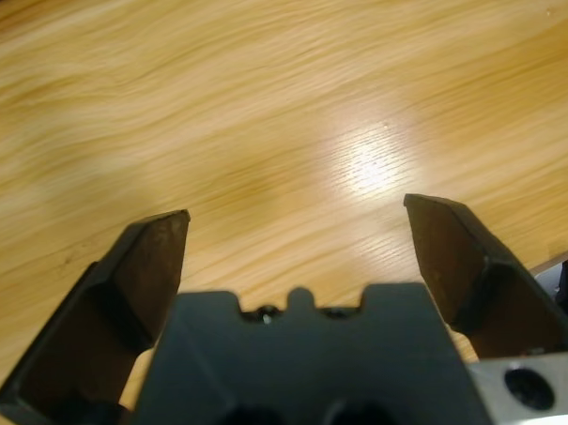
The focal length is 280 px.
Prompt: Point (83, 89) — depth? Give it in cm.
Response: I'd estimate 18.4 cm.

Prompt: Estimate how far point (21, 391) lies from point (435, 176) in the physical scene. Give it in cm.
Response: I get 25.1 cm.

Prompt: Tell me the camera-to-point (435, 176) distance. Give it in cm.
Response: Looks like 22.3 cm.

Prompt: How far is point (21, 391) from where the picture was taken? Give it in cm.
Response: Roughly 4.9 cm from the viewpoint.

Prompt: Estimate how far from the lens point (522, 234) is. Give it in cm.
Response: It's 24.2 cm away.

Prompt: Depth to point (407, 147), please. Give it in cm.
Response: 21.6 cm.

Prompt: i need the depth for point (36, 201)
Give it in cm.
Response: About 19.1 cm.

